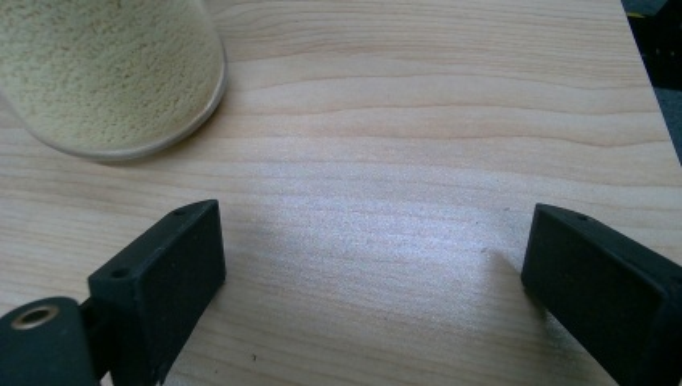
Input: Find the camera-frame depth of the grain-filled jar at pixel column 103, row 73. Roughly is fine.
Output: 8cm
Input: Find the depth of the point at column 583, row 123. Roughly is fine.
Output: 10cm
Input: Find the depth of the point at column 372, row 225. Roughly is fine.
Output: 9cm
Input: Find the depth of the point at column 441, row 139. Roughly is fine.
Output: 10cm
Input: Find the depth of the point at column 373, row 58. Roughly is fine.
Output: 12cm
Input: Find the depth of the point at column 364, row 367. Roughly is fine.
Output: 7cm
